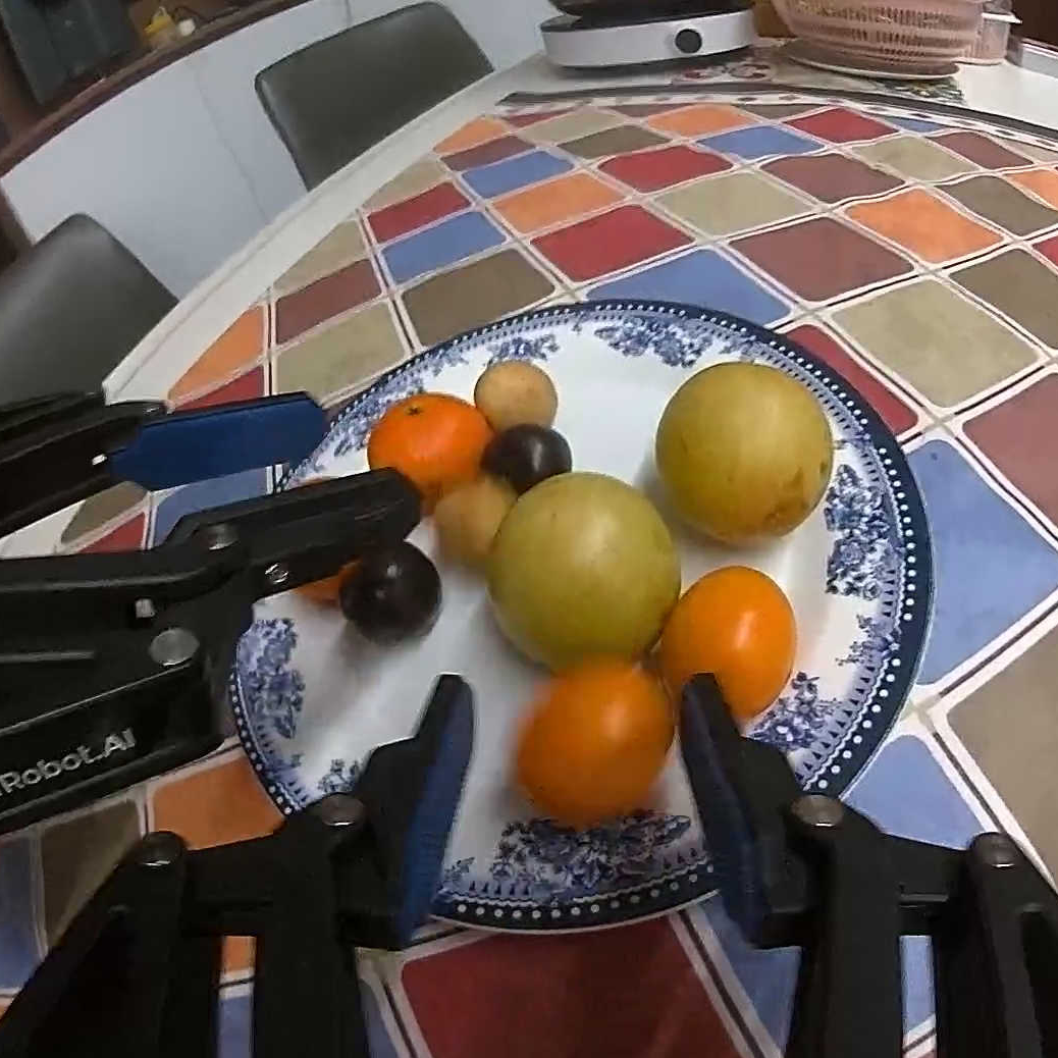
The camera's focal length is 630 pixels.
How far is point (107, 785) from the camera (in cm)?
6.1
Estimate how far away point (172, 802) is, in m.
0.16
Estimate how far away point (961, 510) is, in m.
0.17
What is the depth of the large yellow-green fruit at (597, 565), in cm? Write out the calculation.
Physical span ~ 4.5 cm
Edge pixels: (489, 584), (675, 552)
Span in the image = sqrt((675 - 489)**2 + (584 - 552)**2) = 189 px
Depth = focal length * physical span / span in the image = 630 * 4.5 / 189 = 15.0 cm
